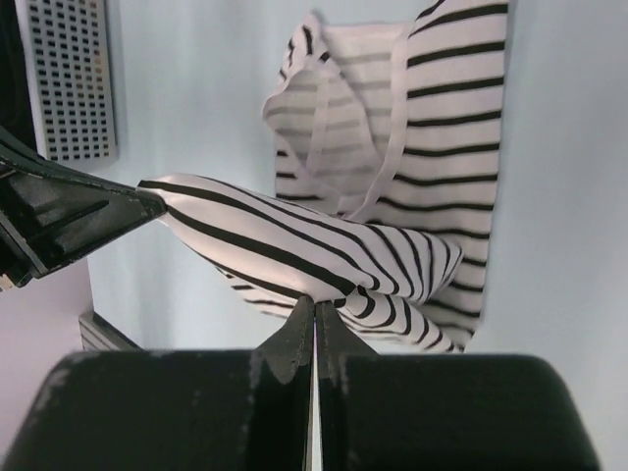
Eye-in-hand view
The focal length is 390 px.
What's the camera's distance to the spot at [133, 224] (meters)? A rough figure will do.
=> The spot at [133, 224] sits about 0.26 m away.
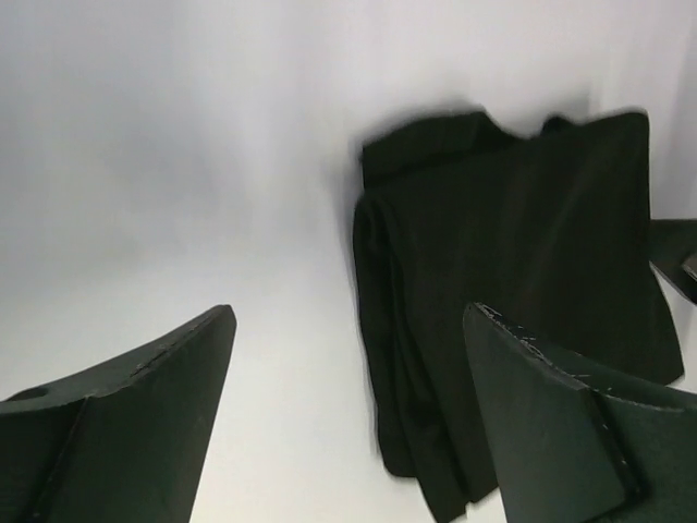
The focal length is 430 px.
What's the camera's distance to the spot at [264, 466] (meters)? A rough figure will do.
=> The spot at [264, 466] sits about 0.20 m away.
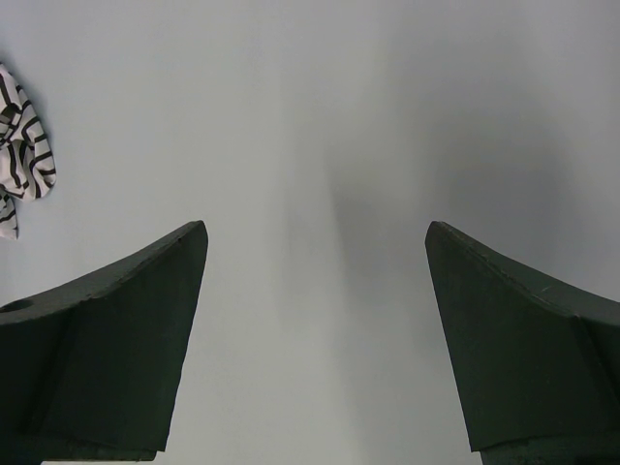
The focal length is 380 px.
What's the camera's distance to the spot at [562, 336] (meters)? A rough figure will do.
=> The spot at [562, 336] sits about 0.07 m away.
